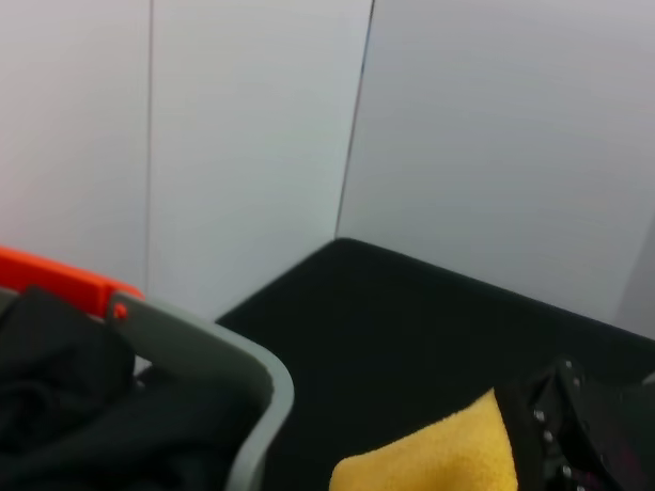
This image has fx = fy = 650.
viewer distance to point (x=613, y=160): 0.773 m
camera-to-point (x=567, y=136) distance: 0.776 m
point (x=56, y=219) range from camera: 0.482 m
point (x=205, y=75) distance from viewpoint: 0.573 m
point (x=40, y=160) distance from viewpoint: 0.453 m
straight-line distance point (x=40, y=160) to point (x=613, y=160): 0.624 m
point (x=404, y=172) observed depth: 0.856 m
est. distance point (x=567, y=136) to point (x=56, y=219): 0.576 m
